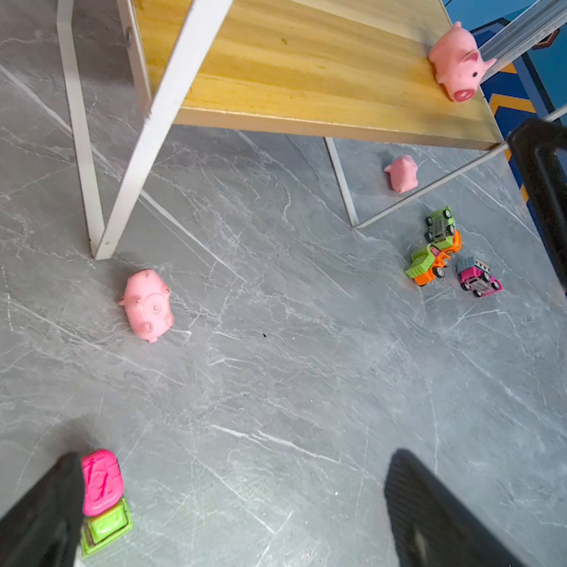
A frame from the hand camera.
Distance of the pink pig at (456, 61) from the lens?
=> 0.267 m
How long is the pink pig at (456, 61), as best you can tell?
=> 0.041 m
